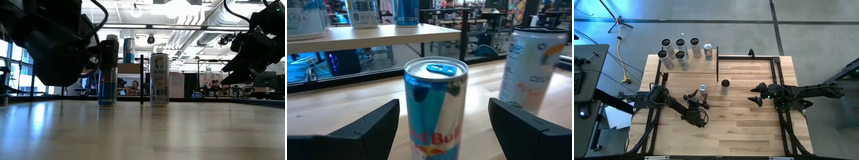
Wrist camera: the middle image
(1) Depth check: is the blue can at <435, 110> in front of pixel <404, 94> from the camera's point of view? (Y/N)
Solution: Y
(2) Is pixel <563, 74> nearer the camera than pixel <381, 93>, or is it the reverse?
Solution: pixel <381, 93>
(3) Is pixel <521, 60> at less than 10 centimeters from the camera? (Y/N)
Solution: N
(4) Is it pixel <376, 136> or pixel <508, 24> that's closer to the camera?
Solution: pixel <376, 136>
